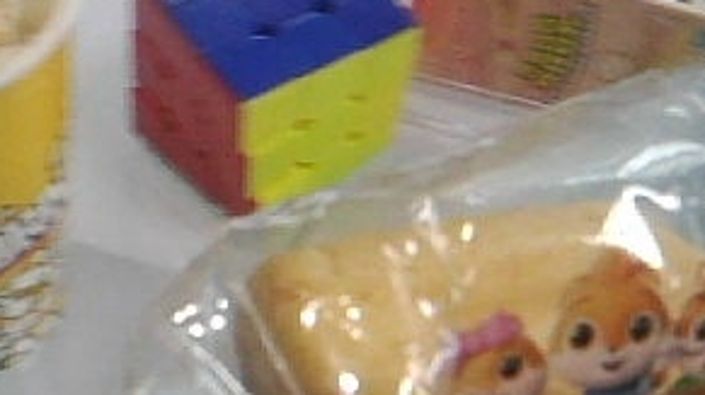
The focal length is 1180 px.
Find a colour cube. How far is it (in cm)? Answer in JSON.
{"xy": [272, 52], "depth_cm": 48.7}
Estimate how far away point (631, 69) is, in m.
0.561
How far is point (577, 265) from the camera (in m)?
0.128
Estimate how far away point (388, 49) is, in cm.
50.1
